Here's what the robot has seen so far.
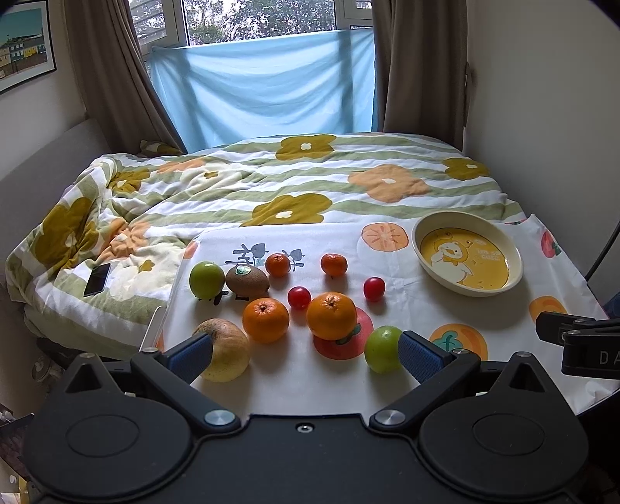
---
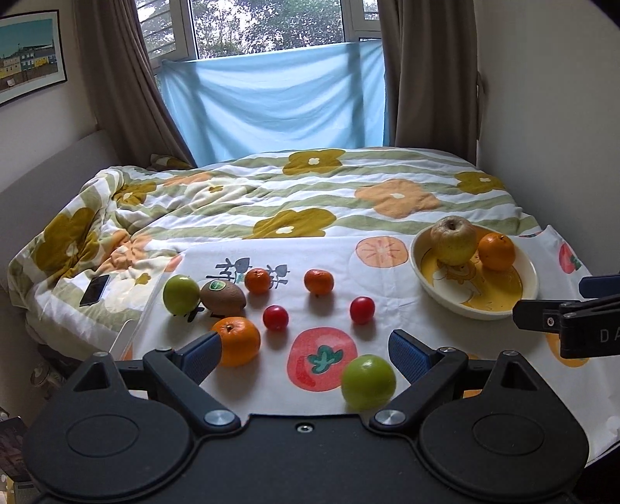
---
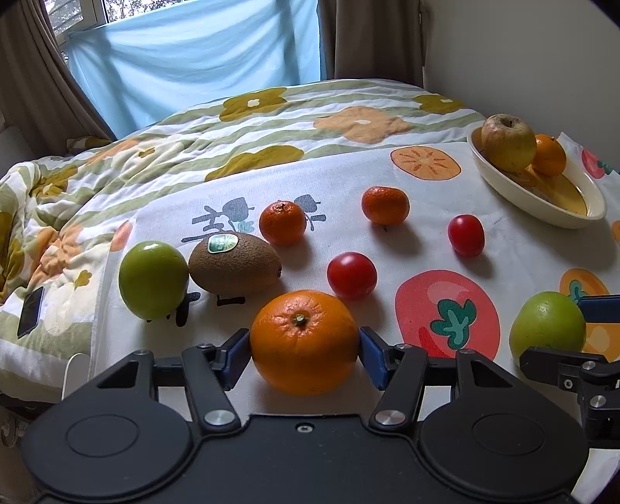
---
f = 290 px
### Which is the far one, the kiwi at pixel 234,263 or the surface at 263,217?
I think the surface at 263,217.

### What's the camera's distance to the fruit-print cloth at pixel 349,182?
Around 28.2 centimeters.

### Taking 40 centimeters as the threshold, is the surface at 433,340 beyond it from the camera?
No.

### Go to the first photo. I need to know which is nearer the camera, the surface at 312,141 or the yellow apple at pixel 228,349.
The closer one is the yellow apple at pixel 228,349.

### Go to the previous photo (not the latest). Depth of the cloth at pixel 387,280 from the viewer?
39.2 centimeters from the camera.

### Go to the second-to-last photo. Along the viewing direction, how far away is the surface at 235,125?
151.4 centimeters from the camera.

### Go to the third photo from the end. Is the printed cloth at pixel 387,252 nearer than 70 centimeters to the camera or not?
Yes.

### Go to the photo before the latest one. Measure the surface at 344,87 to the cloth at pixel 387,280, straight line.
My estimate is 141.5 centimeters.

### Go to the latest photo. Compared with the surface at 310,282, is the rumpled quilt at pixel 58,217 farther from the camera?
Yes.

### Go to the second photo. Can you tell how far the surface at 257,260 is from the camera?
Somewhere near 45.5 centimeters.

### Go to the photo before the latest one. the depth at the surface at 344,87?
It's roughly 136.7 centimeters from the lens.

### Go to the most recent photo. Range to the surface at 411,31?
That's 100.2 centimeters.

